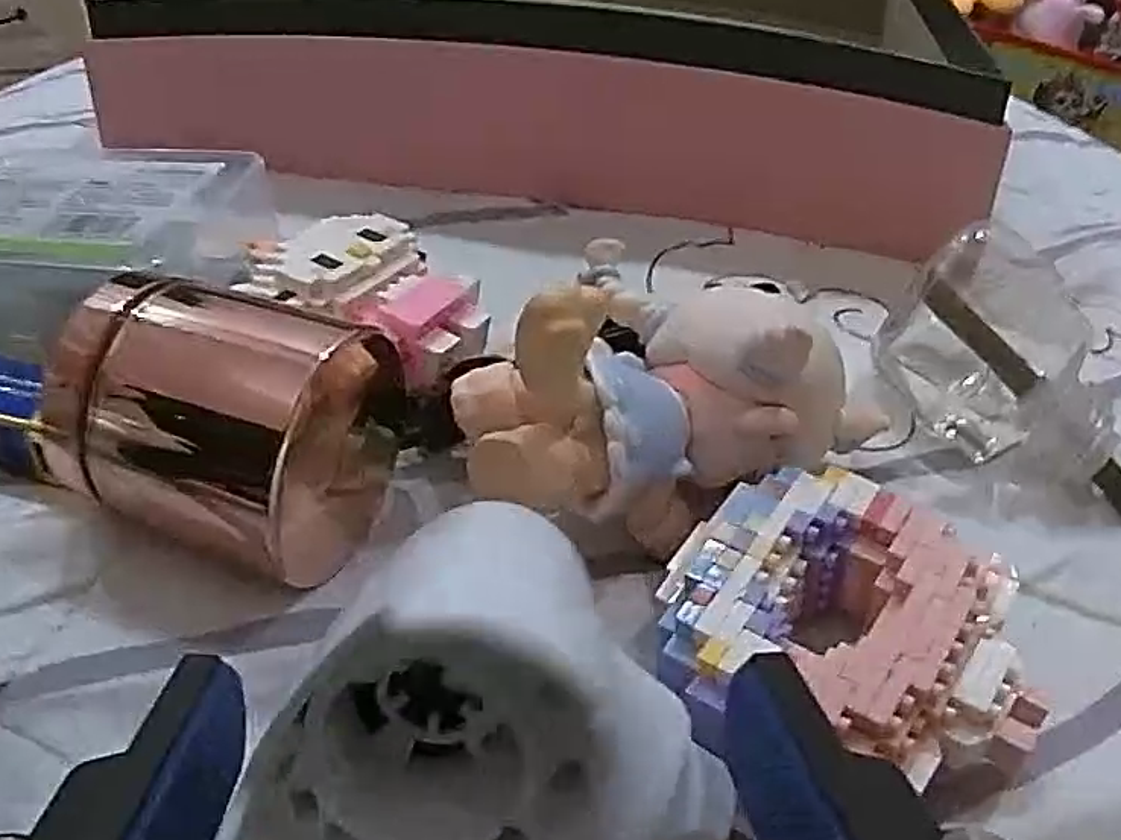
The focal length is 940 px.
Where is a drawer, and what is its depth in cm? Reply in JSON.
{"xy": [3, 11], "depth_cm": 101.0}
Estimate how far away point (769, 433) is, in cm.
15.4
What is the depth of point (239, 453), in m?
0.13
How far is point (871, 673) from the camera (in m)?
0.11
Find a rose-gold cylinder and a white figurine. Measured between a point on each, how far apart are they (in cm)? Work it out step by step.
Rose-gold cylinder: at (231, 423), depth ≈ 13.4 cm
White figurine: at (467, 752), depth ≈ 10.3 cm
Difference across the image ≈ 5.1 cm
Depth difference = 13.4 - 10.3 = 3.1 cm
Straight-line distance = sqrt(difference across the image^2 + depth difference^2) = sqrt(5.1^2 + 3.1^2) = 6.0 cm
